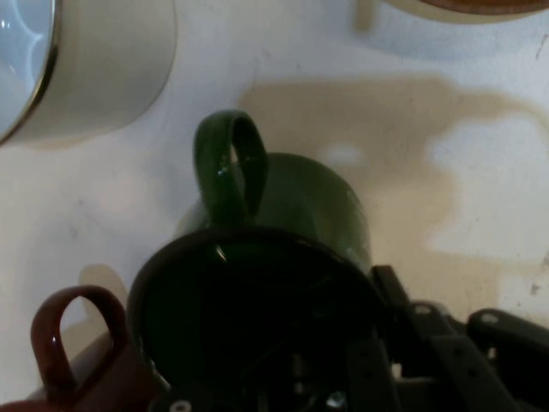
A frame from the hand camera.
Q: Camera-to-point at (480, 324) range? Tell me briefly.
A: Depth: 13.4 cm.
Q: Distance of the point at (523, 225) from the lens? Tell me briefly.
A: About 22.8 cm from the camera.
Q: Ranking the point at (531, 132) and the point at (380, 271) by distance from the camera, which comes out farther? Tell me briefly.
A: The point at (531, 132) is more distant.
